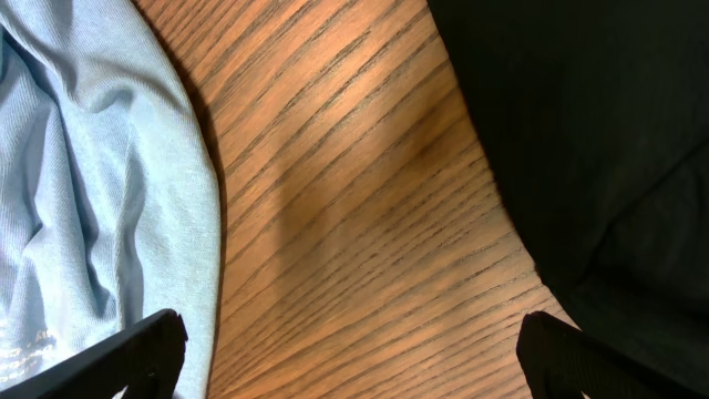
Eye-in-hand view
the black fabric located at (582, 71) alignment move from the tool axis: right 8.2 cm; up 5.9 cm
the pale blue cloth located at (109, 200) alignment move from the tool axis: left 11.5 cm; up 0.0 cm
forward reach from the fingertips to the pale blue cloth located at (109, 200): 8.1 cm
